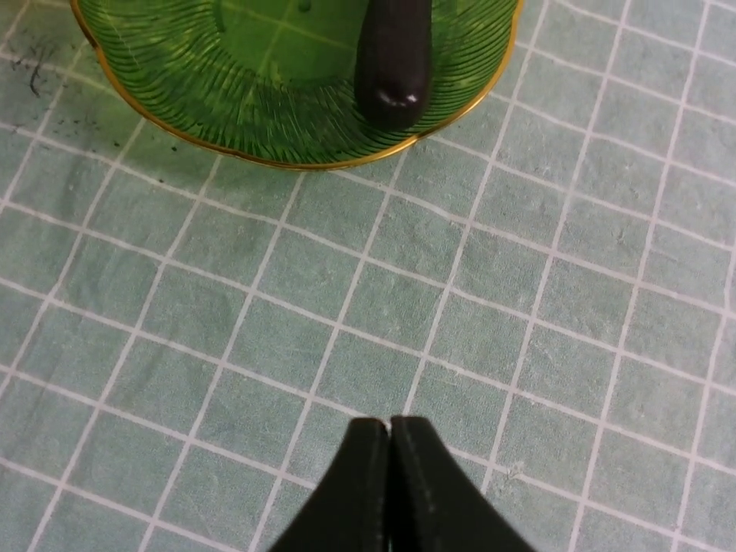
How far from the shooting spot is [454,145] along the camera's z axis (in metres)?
0.396

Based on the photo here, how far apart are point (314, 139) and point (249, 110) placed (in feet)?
0.136

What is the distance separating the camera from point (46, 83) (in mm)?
391

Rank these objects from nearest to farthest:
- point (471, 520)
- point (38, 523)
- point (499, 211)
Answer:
1. point (471, 520)
2. point (38, 523)
3. point (499, 211)

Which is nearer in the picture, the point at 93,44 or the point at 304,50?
the point at 93,44

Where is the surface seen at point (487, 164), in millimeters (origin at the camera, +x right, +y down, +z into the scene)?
(68, -63, 397)

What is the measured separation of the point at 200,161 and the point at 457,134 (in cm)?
14.6

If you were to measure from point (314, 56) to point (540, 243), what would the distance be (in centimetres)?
17.1

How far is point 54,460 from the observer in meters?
0.335

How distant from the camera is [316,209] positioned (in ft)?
1.242

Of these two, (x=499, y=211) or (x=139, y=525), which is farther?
(x=499, y=211)

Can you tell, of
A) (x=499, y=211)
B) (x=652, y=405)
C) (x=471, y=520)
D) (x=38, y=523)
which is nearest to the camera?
(x=471, y=520)

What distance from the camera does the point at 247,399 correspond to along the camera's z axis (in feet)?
1.143

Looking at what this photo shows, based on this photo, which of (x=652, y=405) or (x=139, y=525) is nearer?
(x=139, y=525)

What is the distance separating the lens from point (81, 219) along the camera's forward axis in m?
0.371

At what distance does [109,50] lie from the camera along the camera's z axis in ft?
1.215

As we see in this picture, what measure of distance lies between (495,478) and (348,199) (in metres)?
0.165

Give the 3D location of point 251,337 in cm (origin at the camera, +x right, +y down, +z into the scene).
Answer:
(-6.0, 3.2, 35.6)

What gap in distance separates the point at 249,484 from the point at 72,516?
0.083 metres

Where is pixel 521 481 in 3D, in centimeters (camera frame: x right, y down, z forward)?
(7.6, 10.2, 34.4)

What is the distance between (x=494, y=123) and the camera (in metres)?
0.404

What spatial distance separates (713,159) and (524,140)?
111mm

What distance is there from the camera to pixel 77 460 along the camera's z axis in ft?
1.099
